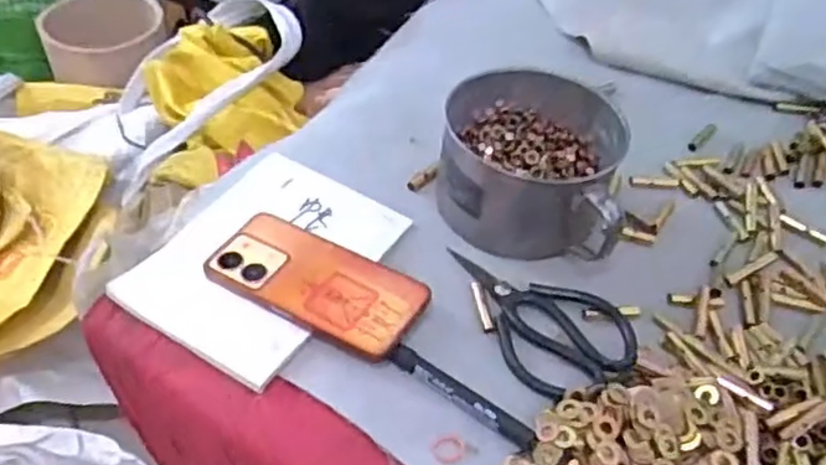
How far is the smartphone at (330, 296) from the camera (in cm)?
58.5
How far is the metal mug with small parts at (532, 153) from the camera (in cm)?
63.5
